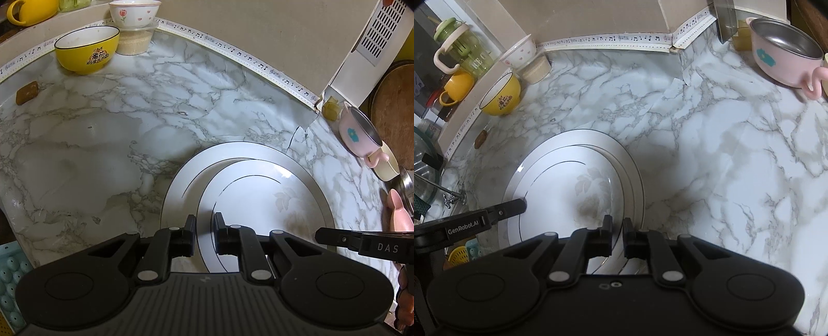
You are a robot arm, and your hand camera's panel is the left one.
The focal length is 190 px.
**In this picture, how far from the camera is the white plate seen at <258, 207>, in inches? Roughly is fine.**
I'd estimate 8 in.

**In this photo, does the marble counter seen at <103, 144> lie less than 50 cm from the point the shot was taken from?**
Yes.

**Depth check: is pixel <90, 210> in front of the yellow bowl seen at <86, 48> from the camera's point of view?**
Yes.

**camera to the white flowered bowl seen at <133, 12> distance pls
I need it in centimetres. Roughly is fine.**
Estimated at 26 cm.

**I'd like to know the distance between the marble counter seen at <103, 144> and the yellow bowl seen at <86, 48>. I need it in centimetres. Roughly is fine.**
Around 18 cm.

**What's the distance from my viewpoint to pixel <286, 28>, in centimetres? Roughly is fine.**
Somewhere near 24 cm.

